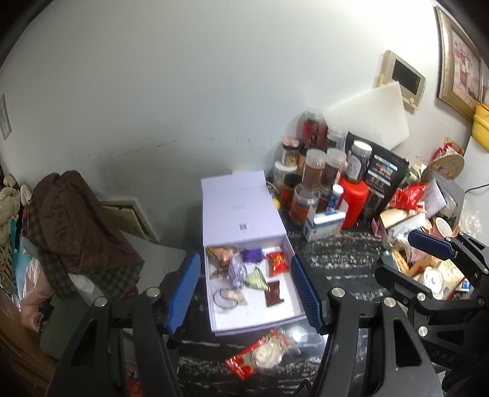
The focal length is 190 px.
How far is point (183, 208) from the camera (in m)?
0.879
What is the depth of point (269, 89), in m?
0.496
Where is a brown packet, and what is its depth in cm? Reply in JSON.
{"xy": [273, 294], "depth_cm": 41.6}
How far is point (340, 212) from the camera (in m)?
0.504
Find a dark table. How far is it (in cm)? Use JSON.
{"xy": [342, 259], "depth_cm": 48.3}
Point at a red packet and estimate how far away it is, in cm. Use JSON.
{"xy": [278, 260], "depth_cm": 46.0}
